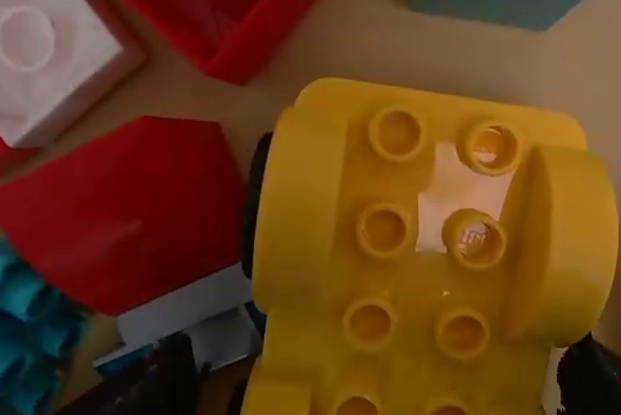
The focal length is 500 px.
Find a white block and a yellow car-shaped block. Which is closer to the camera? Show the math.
White block: at (46, 35), depth ~ 9.6 cm
Yellow car-shaped block: at (425, 267), depth ~ 7.5 cm
Depths: 7.5 < 9.6
Answer: yellow car-shaped block
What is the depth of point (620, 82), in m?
0.10
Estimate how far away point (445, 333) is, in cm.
7.5
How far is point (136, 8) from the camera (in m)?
0.08
